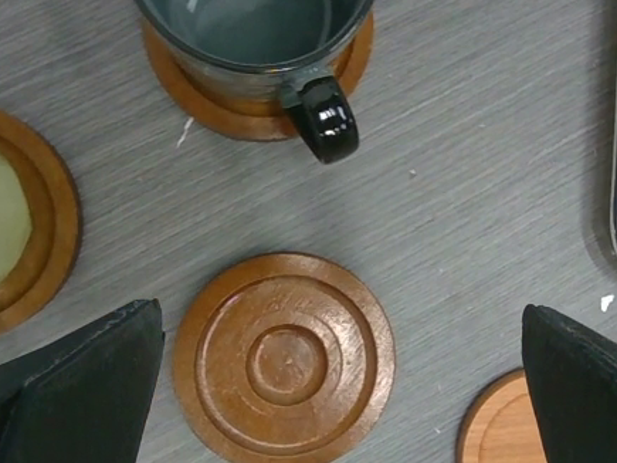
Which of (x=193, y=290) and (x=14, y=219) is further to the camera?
(x=193, y=290)

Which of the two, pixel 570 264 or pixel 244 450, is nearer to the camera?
pixel 244 450

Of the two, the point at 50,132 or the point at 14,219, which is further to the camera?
the point at 50,132

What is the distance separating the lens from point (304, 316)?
302mm

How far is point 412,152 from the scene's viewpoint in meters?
0.313

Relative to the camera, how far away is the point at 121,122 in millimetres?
300

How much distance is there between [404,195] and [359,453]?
13.7 cm

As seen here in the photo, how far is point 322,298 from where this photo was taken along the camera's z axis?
0.302m

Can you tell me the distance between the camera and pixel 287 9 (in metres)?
0.293

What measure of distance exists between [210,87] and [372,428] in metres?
0.188

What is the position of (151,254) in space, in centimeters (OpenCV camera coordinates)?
(-7.6, 1.1, 30.4)

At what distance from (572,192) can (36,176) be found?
26.9cm

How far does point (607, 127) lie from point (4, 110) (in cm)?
30.5

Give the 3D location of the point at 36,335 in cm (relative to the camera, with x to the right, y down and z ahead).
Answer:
(-13.0, 5.0, 30.0)

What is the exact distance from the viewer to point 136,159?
0.301 metres

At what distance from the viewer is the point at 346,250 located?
1.025 feet

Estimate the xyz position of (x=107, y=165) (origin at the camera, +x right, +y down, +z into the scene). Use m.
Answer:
(-0.096, -0.031, 0.300)

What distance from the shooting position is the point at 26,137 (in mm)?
286

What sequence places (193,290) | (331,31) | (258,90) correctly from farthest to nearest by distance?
(193,290) > (331,31) > (258,90)

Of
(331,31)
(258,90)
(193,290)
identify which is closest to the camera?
(258,90)

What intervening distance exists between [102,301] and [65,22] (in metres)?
0.133

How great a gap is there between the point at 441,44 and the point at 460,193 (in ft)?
0.253

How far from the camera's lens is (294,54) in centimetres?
29.4
